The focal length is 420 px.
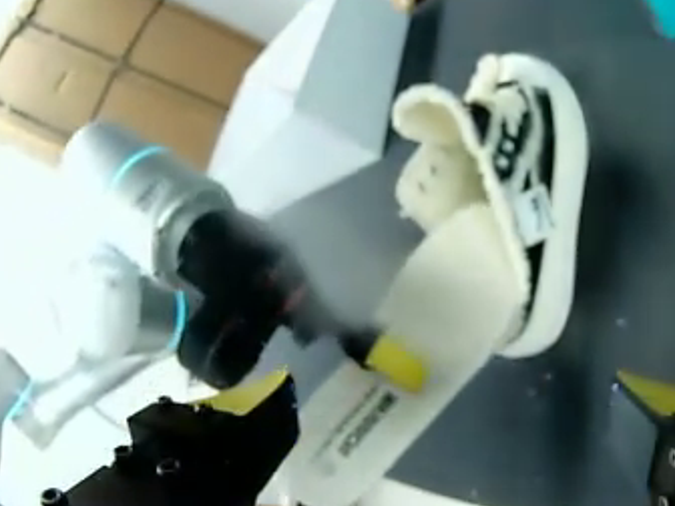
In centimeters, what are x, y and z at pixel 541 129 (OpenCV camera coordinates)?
(14.6, -9.2, 27.7)

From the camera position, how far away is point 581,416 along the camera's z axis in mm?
236

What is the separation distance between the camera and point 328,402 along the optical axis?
26.6 centimetres

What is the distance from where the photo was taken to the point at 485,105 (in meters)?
0.28

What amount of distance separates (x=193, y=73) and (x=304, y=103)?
1.28 metres

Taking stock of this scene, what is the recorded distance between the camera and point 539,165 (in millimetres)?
270

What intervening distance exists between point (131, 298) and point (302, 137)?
0.30 meters

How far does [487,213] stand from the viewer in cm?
28.3

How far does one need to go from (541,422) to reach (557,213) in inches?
5.97

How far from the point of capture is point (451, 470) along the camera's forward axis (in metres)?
0.32

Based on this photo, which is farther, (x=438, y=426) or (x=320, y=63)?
(x=320, y=63)

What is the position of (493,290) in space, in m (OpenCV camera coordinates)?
(0.099, 0.025, 0.261)

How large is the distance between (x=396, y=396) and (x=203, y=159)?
1429mm

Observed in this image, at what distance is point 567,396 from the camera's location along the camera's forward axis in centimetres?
25.0

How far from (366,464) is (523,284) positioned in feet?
0.49

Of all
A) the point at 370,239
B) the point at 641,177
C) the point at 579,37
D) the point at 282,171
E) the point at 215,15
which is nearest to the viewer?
the point at 641,177

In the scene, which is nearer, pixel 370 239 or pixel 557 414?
pixel 557 414

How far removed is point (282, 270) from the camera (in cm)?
26.3

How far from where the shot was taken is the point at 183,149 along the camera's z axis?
1.47 meters

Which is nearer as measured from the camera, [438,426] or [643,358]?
[643,358]

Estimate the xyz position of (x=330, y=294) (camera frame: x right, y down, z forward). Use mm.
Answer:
(-10, 53, 554)

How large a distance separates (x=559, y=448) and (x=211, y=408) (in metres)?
0.25

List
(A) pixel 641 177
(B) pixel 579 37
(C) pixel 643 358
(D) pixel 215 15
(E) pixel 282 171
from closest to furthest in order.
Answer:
(C) pixel 643 358 → (A) pixel 641 177 → (B) pixel 579 37 → (E) pixel 282 171 → (D) pixel 215 15
